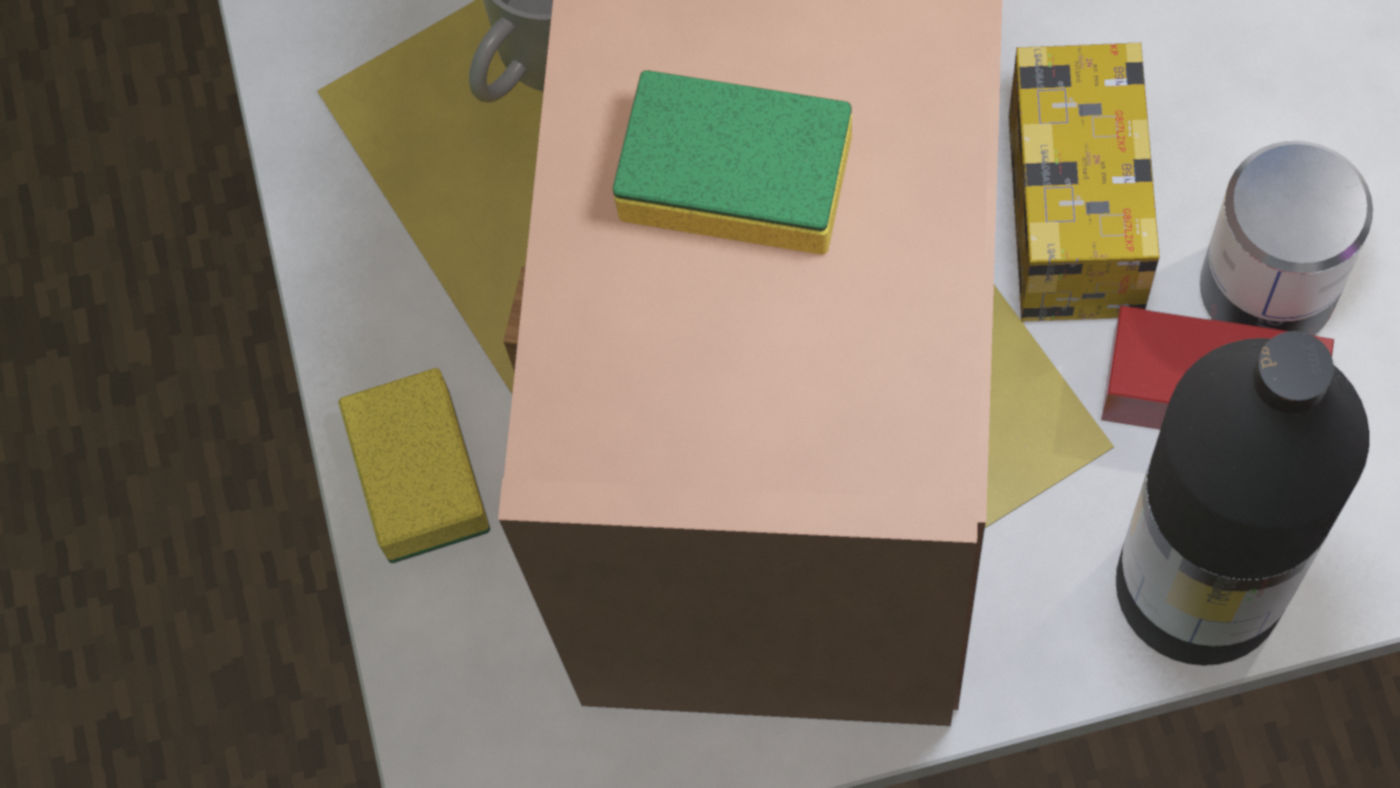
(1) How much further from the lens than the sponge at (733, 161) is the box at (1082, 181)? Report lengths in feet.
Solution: Roughly 0.9 feet.
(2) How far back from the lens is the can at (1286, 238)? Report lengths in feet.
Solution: I'd say 4.1 feet.
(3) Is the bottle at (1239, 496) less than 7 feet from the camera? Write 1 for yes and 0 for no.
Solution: 1
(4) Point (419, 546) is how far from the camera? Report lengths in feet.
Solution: Looks like 4.3 feet.
